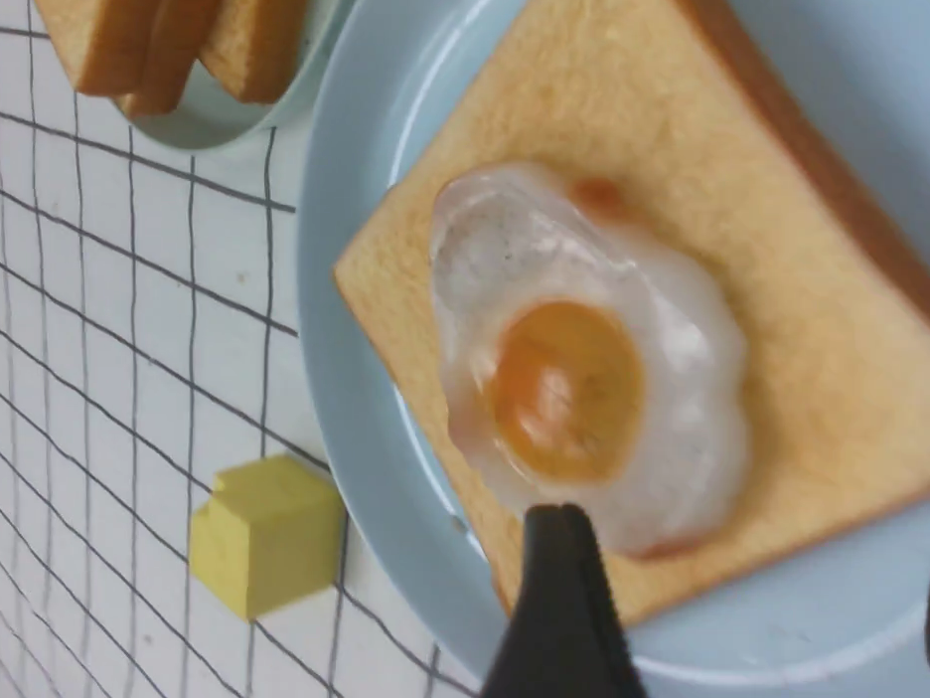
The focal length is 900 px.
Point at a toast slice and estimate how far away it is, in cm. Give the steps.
Location: (248, 55)
Opposite edges: (211, 30), (298, 46)
Size in the image = sqrt((298 - 211)**2 + (46 - 30)**2) = 88 px
Physical size ~ 2.5 cm
Depth = focal length * physical size / size in the image = 900 * 2.5 / 88 = 25.6 cm
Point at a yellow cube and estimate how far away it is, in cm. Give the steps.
Location: (266, 527)
Opposite edges: (236, 467), (294, 601)
Size in the image = sqrt((294 - 236)**2 + (601 - 467)**2) = 146 px
Physical size ~ 4.7 cm
Depth = focal length * physical size / size in the image = 900 * 4.7 / 146 = 29.0 cm
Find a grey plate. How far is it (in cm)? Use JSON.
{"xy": [888, 50], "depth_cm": 14.4}
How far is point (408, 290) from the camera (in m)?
0.220
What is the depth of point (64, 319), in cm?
43.6
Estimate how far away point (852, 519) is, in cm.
14.9
